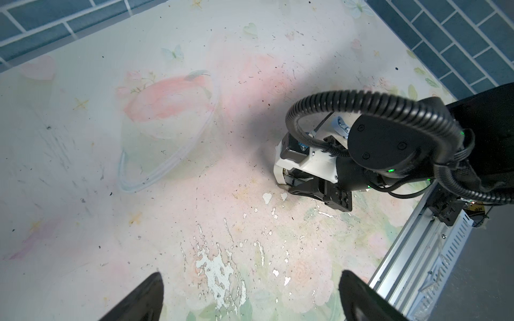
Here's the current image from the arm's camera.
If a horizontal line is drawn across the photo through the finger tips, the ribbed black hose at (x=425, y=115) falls above it.
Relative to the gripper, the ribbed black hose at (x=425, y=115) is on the right.
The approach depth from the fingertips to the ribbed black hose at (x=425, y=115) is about 0.039 m.
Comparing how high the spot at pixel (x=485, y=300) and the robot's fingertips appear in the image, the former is lower.
